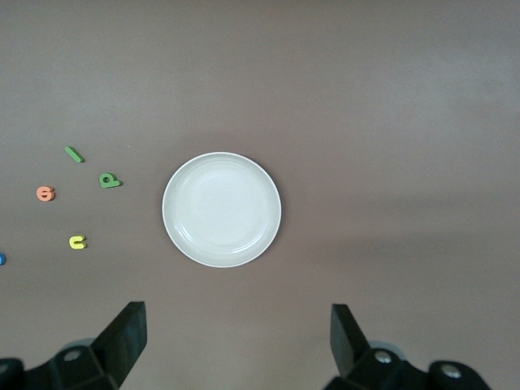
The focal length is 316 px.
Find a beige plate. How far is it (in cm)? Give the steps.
Pixel: (222, 209)
Edges: (161, 210), (281, 210)
Size in the image = 281 - 161 = 120 px
Physical size ≈ 20.0 cm
Depth = focal length × physical size / size in the image = 316 × 20.0 / 120 = 52.7 cm
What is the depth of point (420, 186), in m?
0.54
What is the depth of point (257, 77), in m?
0.51
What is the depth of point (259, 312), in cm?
58.5
